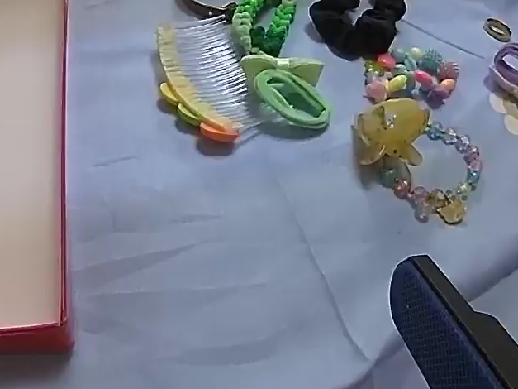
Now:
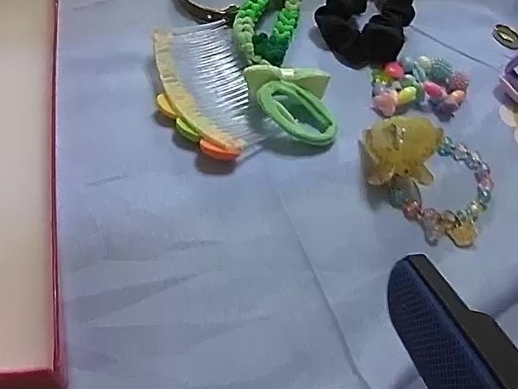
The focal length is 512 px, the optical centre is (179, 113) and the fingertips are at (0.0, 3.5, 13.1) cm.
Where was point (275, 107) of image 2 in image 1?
[271, 94]
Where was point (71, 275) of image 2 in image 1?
[78, 246]
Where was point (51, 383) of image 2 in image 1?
[58, 342]
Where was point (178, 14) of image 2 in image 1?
[181, 11]
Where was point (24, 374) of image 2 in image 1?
[33, 330]
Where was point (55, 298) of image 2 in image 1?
[63, 266]
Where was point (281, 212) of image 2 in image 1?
[277, 189]
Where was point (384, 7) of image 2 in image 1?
[377, 2]
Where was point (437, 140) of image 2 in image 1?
[425, 122]
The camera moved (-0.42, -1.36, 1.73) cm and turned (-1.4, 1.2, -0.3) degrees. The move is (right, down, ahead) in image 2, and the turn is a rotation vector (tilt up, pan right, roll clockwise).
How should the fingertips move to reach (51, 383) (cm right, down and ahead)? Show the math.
In image 1: (58, 342)
Lens distortion: too large to triangulate
Depth by eye: about 15.8 cm
Right of the camera: about -4.5 cm
Down from the camera: about 9.5 cm
Offset = (right, down, depth) - fingertips = (-4.5, 9.5, 15.8) - (0.0, 3.5, 13.1) = (-4.5, 6.0, 2.7) cm
Would closing now pinch that exact spot? no
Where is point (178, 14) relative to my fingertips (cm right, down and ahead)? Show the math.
In image 1: (181, 11)
Lens distortion: small
Without the rotation = (181, 11) rotated by (1.4, -1.2, 0.3) degrees = (171, -2)
Disparity in y = -2 - 14 = -16 px
Pixels from centre = -2 - 113 = -115 px
Depth = (focal length * move down - pixels from centre * move ahead) / disparity = (512 * (-1.36) - (-115) * 1.73) / (-16) = (-696.32 - (-198.95)) / (-16) = -497.37 / (-16) = 31.1 cm
Right of the camera = (x - centre x) * depth / focal length = (178 - 179) * 31.1 / 512 = -0.1 cm
Down from the camera = (y - centre y) * depth / focal length = (14 - 113) * 31.1 / 512 = -6.0 cm
Offset = (right, down, depth) - fingertips = (-0.1, -6.0, 31.1) - (0.0, 3.5, 13.1) = (-0.1, -9.5, 18.0) cm
Would closing now pinch that exact spot? no
